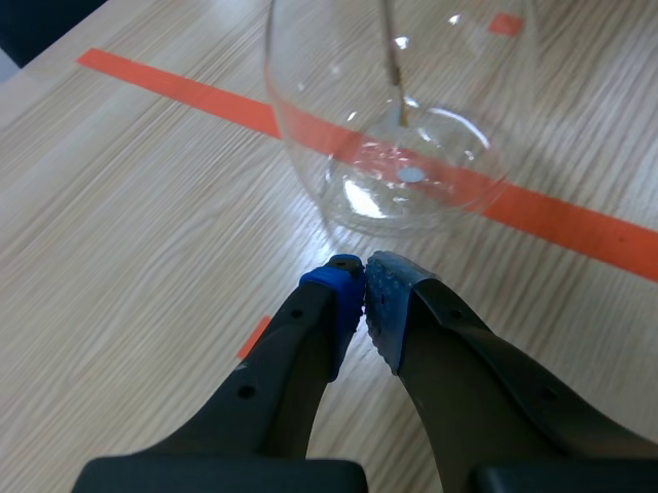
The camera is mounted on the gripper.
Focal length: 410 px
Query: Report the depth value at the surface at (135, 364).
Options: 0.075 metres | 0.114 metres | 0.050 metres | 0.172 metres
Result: 0.172 metres
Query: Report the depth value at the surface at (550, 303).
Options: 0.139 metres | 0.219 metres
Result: 0.139 metres
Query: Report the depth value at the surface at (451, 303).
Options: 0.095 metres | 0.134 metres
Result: 0.095 metres
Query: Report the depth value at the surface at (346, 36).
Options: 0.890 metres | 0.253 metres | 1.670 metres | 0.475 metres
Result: 0.253 metres
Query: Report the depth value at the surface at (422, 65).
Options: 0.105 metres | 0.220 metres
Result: 0.220 metres
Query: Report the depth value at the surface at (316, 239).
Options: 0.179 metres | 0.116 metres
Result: 0.179 metres
